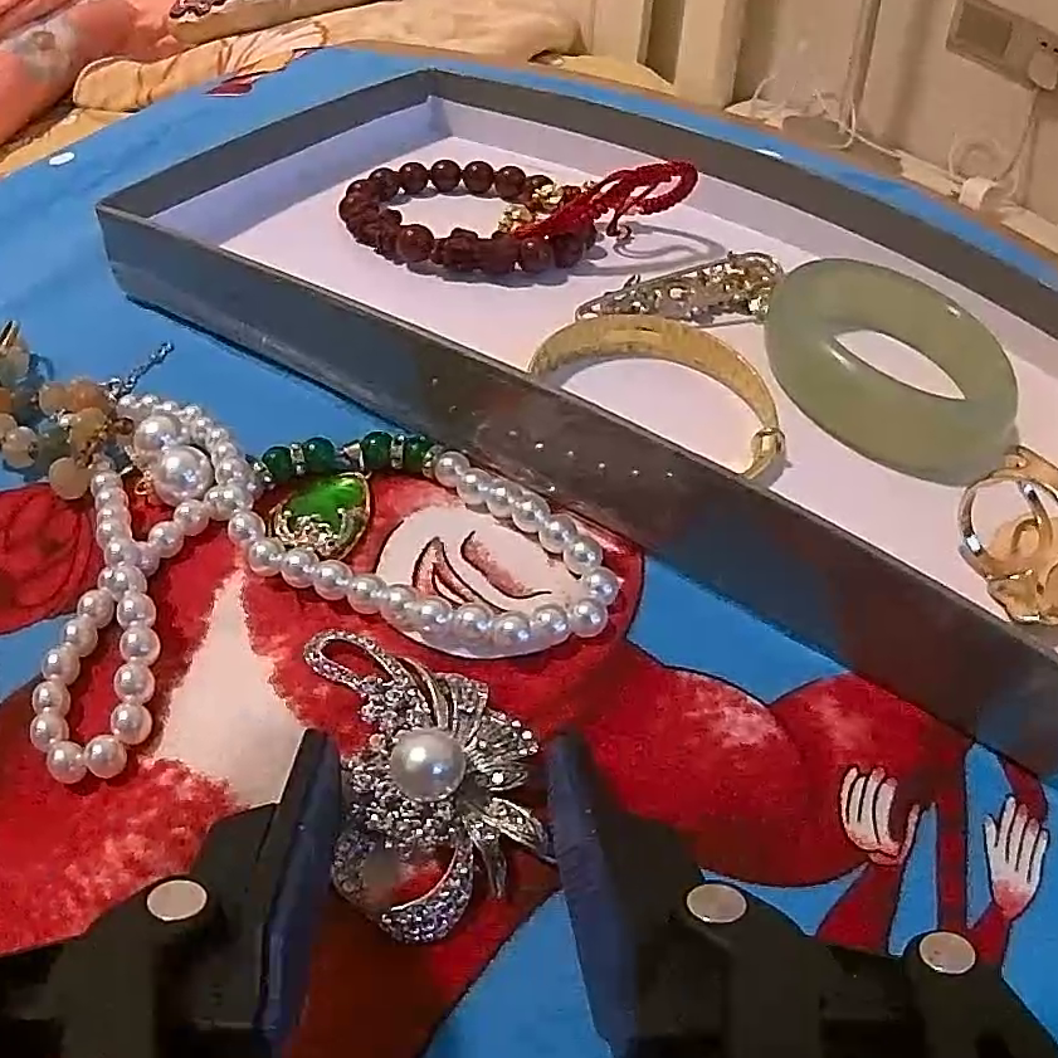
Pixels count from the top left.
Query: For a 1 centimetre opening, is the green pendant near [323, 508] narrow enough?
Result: nope
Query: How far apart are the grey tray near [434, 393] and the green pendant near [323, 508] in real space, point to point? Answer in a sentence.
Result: The distance separating the grey tray near [434, 393] and the green pendant near [323, 508] is roughly 3.4 centimetres.
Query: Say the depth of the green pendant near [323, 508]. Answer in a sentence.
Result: The green pendant near [323, 508] appears at a camera distance of 16.0 centimetres.
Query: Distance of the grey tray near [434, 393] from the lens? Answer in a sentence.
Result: In this image, the depth of the grey tray near [434, 393] is roughly 16.4 centimetres.
